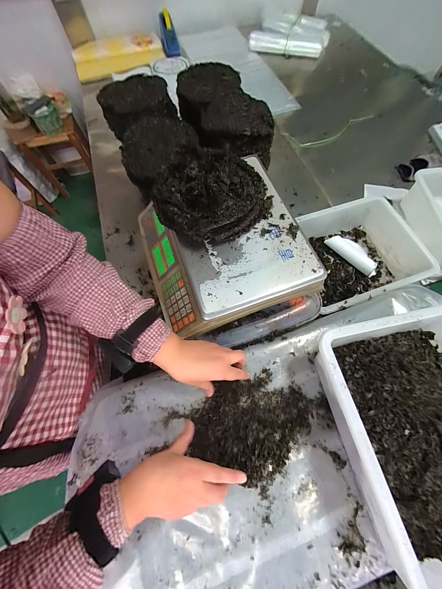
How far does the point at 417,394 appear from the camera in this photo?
0.341 meters

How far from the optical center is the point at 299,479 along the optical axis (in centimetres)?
35.8

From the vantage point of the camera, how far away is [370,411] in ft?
1.111

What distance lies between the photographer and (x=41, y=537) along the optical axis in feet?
0.824

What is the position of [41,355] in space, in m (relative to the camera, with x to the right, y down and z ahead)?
(-0.272, 0.092, 0.331)

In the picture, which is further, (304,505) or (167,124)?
(167,124)

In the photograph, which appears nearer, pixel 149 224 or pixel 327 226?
pixel 149 224

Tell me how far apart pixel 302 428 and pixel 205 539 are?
224 mm

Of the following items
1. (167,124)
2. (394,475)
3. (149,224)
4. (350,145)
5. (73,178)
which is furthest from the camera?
(73,178)

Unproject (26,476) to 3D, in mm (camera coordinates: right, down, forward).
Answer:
(-344, 322, 387)

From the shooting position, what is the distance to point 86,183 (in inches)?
65.86

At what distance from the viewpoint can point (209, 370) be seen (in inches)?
14.01

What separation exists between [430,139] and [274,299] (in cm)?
118.8

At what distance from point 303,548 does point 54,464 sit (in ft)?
1.547

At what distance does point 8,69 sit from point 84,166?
20.25 inches

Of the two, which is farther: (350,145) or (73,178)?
(73,178)

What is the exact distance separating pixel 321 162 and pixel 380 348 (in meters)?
0.908

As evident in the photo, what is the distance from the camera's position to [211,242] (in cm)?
41.8

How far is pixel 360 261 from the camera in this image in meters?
0.658

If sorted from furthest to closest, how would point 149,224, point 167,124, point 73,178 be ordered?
1. point 73,178
2. point 167,124
3. point 149,224

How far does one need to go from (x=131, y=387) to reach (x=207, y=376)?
178 mm

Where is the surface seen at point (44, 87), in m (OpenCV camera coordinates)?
(-1.009, -1.185, 1.251)

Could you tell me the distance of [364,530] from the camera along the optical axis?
339 millimetres
